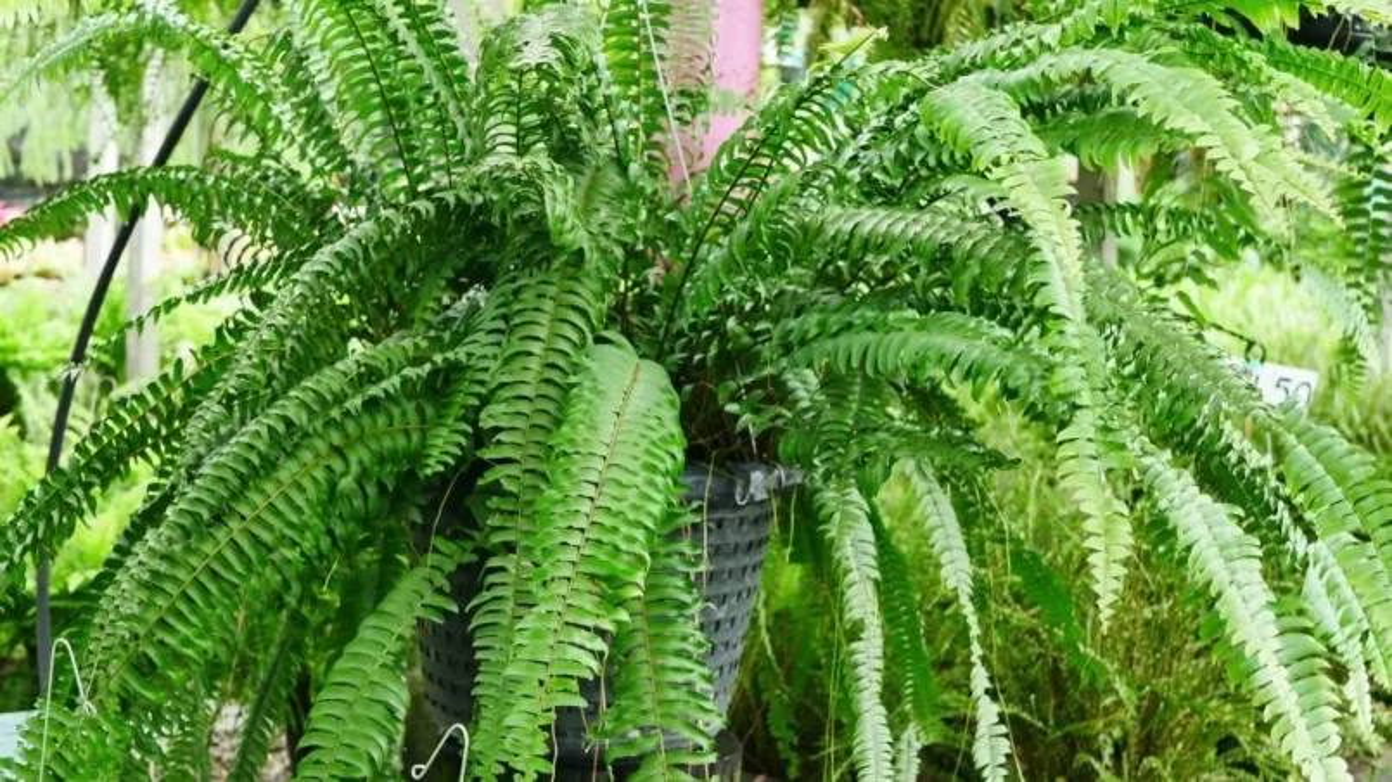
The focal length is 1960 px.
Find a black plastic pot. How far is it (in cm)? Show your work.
Position in the image: (718, 618)
Edges: (431, 711), (798, 480)
Span in the image = sqrt((798 - 431)^2 + (711 - 480)^2) = 434 px
Physical span ≈ 32.3 cm
Distance = focal length * physical span / span in the image = 1960 * 32.3 / 434 = 145.9 cm
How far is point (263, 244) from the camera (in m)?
1.541
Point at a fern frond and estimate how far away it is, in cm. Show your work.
Position in the image: (1188, 118)
Edges: (1047, 56), (1330, 198)
Span in the image = sqrt((1330 - 1047)^2 + (198 - 56)^2) = 317 px
Physical span ≈ 19.9 cm
Distance = focal length * physical span / span in the image = 1960 * 19.9 / 317 = 123.0 cm
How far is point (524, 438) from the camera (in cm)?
130.1
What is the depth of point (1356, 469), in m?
1.303
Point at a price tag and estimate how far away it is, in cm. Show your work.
Position in the image: (1283, 383)
Edges: (1242, 371), (1313, 391)
Span in the image = sqrt((1313 - 1242)^2 + (391 - 371)^2) = 74 px
Physical span ≈ 7.4 cm
Distance = focal length * physical span / span in the image = 1960 * 7.4 / 74 = 196.0 cm
